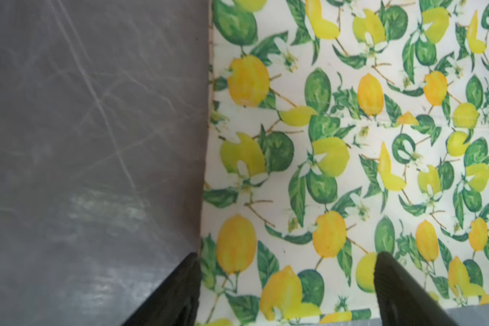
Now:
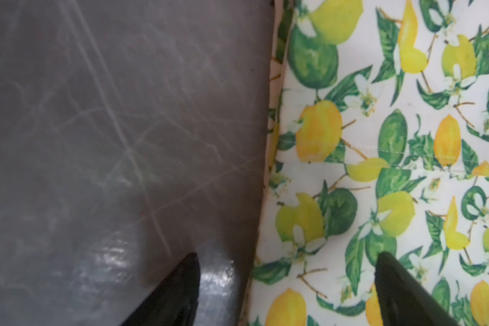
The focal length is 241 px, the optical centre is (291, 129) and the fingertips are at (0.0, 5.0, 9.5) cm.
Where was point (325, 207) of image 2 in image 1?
[265, 146]
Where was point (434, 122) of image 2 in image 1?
[355, 79]
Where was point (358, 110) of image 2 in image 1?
[282, 66]
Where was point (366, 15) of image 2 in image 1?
out of view
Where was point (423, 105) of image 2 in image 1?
[342, 65]
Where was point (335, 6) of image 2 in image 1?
out of view
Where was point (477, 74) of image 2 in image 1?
[388, 40]
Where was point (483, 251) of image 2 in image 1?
[420, 192]
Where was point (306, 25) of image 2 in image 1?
out of view
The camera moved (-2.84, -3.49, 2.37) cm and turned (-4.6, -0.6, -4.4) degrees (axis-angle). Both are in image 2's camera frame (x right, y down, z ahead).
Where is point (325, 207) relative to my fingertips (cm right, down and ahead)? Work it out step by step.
Match in image 1: (265, 146)
Lens distortion: small
With the camera's turn undone = (265, 146) rotated by (4.6, 0.6, 4.4) degrees = (267, 125)
Disparity in y = 125 − 207 = -82 px
Pixels from centre = 125 − 129 = -4 px
Depth = (focal length × move down − pixels from centre × move ahead) ÷ disparity = (241 × (-3.49) − (-4) × 2.37) ÷ (-82) = (-841.09 − (-9.48)) ÷ (-82) = -831.61 ÷ (-82) = 10.1 cm
Right of the camera ≈ 1.4 cm
Down from the camera ≈ 3.0 cm
From the fingertips = (right, down, depth) − fingertips = (1.4, 3.0, 10.1) − (0.0, 5.0, 9.5) = (1.4, -2.0, 0.6) cm
Between the fingers? maybe
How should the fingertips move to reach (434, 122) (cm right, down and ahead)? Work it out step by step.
Match in image 1: (355, 79)
Lens distortion: small
With the camera's turn undone = (355, 79) rotated by (4.6, 0.6, 4.4) degrees = (363, 64)
Disparity in x = 363 − 434 = -71 px
Pixels from centre = 363 − 291 = 72 px
Depth = (focal length × move right − pixels from centre × move ahead) ÷ disparity = (241 × (-2.84) − 72 × 2.37) ÷ (-71) = (-684.44 − 170.64) ÷ (-71) = -855.08 ÷ (-71) = 12.0 cm
Right of the camera = (x − centre x) × depth ÷ focal length = (434 − 291) × 12.0 ÷ 241 = 7.1 cm
Down from the camera = (y − centre y) × depth ÷ focal length = (122 − 129) × 12.0 ÷ 241 = -0.3 cm
From the fingertips = (right, down, depth) − fingertips = (7.1, -0.3, 12.0) − (0.0, 5.0, 9.5) = (7.1, -5.3, 2.5) cm
Between the fingers? no
